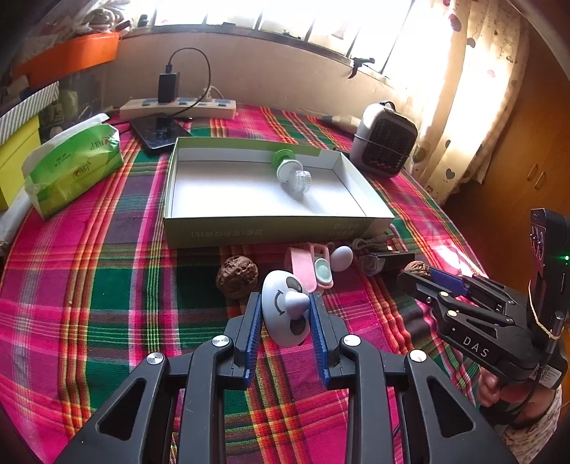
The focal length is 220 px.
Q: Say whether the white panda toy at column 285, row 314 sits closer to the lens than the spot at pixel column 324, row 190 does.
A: Yes.
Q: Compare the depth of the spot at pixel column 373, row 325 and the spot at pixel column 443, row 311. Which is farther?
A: Looks like the spot at pixel column 373, row 325.
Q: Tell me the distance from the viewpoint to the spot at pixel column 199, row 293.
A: The depth is 15 cm.
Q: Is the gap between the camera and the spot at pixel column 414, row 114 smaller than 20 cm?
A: No.
